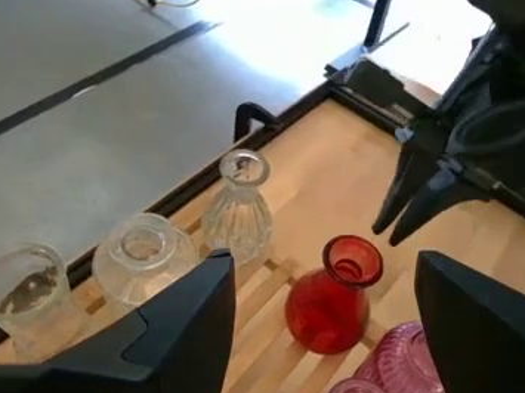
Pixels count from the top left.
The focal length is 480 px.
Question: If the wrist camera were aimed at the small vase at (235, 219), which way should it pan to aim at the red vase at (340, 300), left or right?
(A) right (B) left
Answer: A

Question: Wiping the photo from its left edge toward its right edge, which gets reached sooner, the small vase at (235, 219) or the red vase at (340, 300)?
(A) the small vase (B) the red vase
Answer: A

